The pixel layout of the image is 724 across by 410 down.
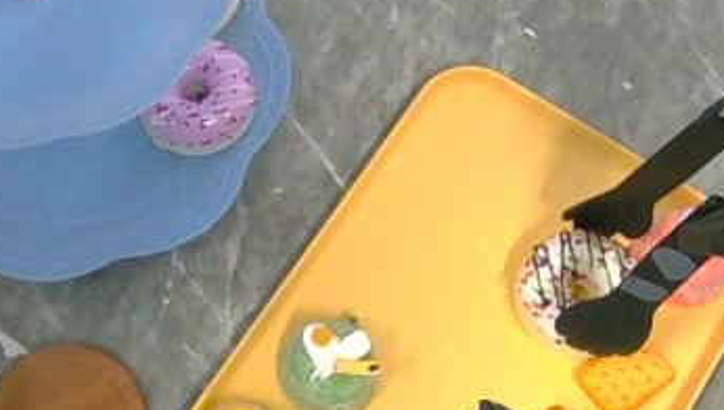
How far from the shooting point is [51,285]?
0.504 meters

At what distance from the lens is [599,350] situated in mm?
471

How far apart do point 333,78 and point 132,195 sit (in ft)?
0.472

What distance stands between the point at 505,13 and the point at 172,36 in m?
0.239

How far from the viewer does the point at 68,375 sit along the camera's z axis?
480 mm

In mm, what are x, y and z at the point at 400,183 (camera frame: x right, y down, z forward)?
(21, -12, 544)

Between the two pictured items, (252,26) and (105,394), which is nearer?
(105,394)

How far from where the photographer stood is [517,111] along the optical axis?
0.568 meters

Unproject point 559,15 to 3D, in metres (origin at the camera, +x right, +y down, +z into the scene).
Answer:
(0.121, -0.116, 0.600)

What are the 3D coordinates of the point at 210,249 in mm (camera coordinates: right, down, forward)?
(-89, 27, 522)

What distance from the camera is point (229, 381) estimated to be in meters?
0.490

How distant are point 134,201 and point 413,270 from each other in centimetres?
16.6

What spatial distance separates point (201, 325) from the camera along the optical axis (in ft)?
1.657

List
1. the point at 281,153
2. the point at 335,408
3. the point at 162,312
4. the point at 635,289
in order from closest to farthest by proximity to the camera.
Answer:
the point at 635,289
the point at 335,408
the point at 162,312
the point at 281,153

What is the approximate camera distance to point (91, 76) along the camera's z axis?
436 millimetres

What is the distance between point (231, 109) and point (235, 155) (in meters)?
0.027

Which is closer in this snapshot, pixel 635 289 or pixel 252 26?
pixel 635 289

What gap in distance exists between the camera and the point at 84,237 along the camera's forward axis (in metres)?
0.504

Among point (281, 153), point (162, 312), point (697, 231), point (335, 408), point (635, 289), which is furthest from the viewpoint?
point (281, 153)

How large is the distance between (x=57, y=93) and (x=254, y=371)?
0.182 metres

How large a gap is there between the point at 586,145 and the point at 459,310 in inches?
5.08

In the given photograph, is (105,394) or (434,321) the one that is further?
(434,321)

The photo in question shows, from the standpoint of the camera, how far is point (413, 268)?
0.526 meters
